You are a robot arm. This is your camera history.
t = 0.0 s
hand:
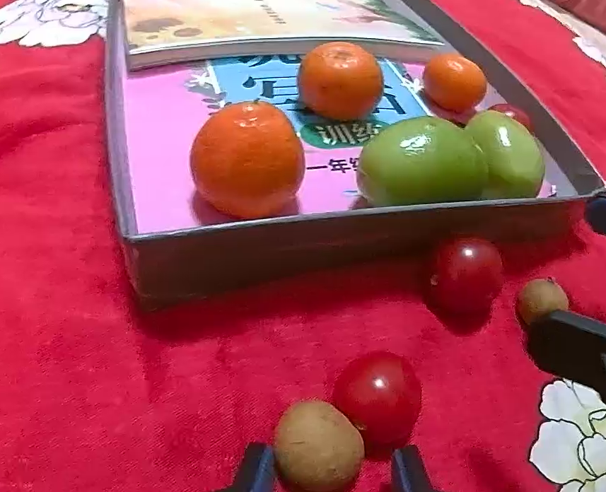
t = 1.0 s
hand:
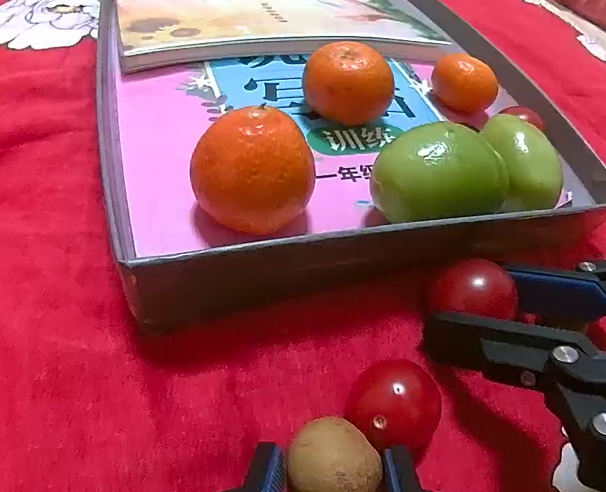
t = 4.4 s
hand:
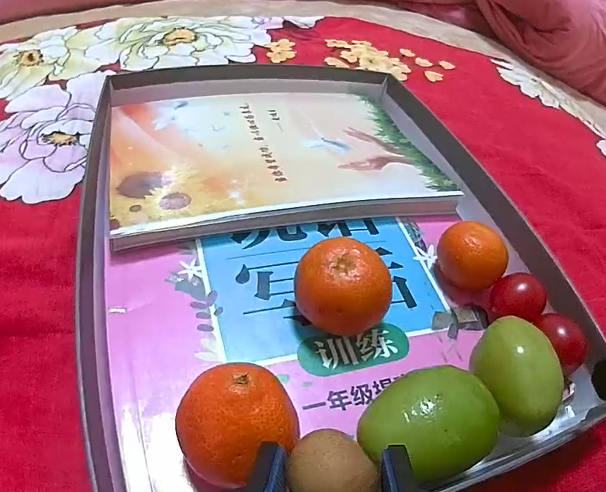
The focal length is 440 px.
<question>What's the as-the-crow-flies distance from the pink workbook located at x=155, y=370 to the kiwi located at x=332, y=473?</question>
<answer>about 3.6 inches</answer>
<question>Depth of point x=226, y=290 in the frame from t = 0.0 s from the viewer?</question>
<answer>about 5.8 inches</answer>
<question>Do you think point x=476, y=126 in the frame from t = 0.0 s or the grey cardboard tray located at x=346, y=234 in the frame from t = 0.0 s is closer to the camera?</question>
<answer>the grey cardboard tray located at x=346, y=234 in the frame from t = 0.0 s</answer>
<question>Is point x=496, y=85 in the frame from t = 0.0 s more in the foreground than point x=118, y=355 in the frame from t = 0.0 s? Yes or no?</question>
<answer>no</answer>
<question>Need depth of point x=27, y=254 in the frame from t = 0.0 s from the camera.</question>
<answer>about 5.6 inches</answer>
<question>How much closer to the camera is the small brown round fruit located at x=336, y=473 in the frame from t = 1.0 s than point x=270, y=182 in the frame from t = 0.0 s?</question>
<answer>1.8 inches</answer>
